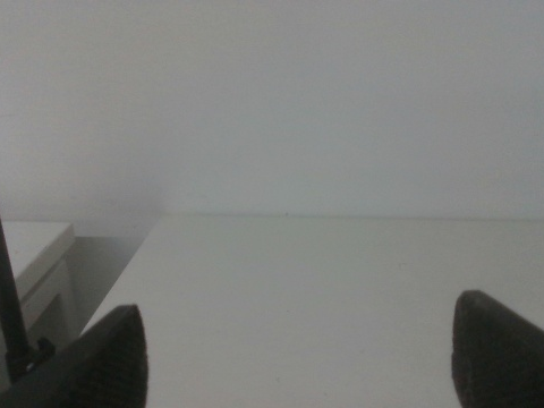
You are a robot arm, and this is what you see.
How far away does the spot at (444, 116) sit from the point where this was shot, in centimetres? Answer: 60.8 centimeters
Checking: how far is the spot at (362, 110) from my camera right now, in centimetres? Answer: 61.4 centimeters
Find the distance between the spot at (316, 317) and the camera. [centimetres] Answer: 47.3 centimeters
